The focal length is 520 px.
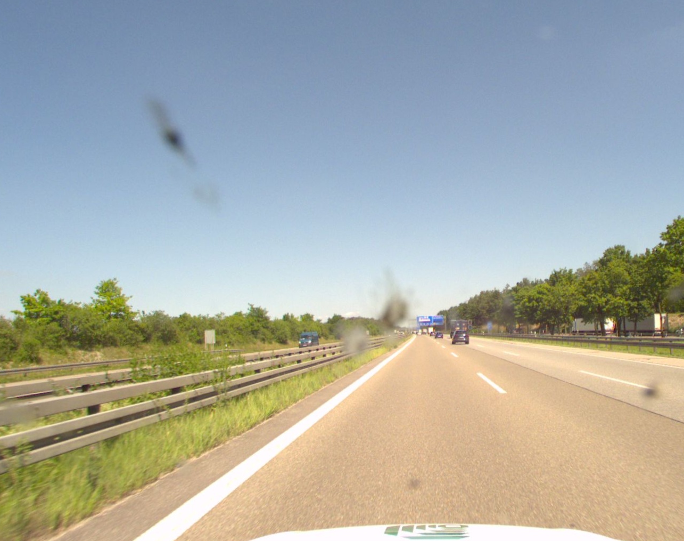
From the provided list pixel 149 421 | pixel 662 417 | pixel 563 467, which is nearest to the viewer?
pixel 563 467

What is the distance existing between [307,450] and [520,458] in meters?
2.69

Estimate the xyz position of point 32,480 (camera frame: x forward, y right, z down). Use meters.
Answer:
(4.66, -2.58, 1.78)

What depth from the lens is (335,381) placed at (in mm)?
15858

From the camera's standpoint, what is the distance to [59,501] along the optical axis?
14.4 ft

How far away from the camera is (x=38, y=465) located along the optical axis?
485 cm

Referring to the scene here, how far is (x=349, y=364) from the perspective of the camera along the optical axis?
69.6 ft

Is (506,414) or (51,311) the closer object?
(506,414)

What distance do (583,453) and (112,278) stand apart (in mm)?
61981

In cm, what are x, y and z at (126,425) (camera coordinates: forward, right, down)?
(646, -250, 185)

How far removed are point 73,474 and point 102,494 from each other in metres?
0.41

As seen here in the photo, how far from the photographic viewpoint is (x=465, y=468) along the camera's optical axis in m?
5.23

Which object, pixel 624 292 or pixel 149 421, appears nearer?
pixel 149 421

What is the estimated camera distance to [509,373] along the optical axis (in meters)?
16.6

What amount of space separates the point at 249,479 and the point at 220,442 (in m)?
2.16

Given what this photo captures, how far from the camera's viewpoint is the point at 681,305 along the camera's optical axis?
3840cm

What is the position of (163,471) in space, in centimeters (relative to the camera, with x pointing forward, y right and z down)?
(575, -189, 217)

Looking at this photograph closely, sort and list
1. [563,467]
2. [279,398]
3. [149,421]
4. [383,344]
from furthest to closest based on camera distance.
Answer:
[383,344] > [279,398] > [149,421] > [563,467]

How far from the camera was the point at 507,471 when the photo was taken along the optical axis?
512 centimetres

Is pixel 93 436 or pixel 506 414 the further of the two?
pixel 506 414

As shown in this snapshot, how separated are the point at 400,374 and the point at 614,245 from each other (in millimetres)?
59979

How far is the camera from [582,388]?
11744mm

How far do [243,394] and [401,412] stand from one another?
3.27 meters
